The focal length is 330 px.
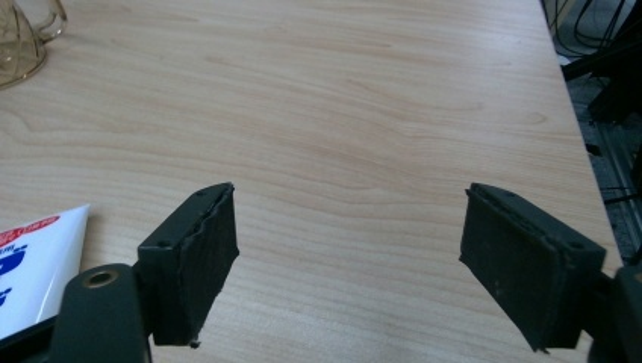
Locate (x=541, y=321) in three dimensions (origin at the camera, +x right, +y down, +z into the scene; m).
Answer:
(0.046, 0.029, 0.068)

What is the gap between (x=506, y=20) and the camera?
1.013 feet

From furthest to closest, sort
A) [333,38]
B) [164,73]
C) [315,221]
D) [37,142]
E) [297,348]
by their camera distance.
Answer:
1. [333,38]
2. [164,73]
3. [37,142]
4. [315,221]
5. [297,348]

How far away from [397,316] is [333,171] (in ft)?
0.284

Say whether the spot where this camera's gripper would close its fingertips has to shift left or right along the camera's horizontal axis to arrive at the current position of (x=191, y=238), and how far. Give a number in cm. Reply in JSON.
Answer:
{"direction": "left", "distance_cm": 3.6}

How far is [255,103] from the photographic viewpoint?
231mm

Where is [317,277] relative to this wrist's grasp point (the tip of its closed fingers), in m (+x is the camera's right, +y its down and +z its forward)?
(-0.010, 0.039, 0.044)

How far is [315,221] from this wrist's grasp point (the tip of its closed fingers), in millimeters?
65

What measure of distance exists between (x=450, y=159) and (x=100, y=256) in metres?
0.199

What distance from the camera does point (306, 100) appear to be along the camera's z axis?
234 mm

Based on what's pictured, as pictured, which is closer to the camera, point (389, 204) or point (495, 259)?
point (495, 259)

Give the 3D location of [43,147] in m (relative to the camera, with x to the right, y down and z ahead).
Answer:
(-0.173, -0.021, 0.204)

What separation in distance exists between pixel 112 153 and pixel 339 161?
0.140m

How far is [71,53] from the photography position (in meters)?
0.267

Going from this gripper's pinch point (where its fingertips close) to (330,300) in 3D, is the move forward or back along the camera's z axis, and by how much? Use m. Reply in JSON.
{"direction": "forward", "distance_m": 0.037}

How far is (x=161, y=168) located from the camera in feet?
0.639

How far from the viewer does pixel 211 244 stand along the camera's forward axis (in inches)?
3.13

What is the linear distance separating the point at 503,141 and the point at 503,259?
0.520ft

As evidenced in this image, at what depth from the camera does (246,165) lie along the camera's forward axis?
0.197 metres

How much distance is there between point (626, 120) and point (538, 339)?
4.678 feet

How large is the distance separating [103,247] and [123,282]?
0.415 feet

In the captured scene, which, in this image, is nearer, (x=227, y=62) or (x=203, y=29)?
(x=227, y=62)

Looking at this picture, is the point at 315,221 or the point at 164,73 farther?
the point at 164,73

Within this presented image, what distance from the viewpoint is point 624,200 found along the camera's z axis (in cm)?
90.2

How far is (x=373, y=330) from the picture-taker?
14.2 cm

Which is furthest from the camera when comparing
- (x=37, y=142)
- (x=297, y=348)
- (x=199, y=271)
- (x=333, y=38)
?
(x=333, y=38)

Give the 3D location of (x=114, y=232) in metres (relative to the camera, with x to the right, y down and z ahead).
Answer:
(-0.107, 0.026, 0.169)
